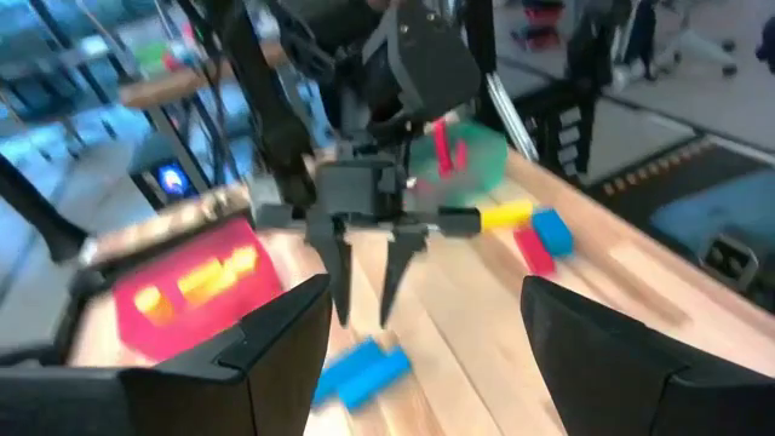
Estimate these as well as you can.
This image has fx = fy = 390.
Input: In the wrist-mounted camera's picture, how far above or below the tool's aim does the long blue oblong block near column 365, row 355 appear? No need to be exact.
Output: Down: 22 centimeters.
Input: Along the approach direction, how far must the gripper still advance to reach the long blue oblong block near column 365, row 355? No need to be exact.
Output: 24 centimeters.
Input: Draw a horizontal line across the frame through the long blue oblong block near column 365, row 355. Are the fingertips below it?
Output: No.
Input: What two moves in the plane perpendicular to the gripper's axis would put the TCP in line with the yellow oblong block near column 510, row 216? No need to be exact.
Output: Right: 15 centimeters, then down: 12 centimeters.
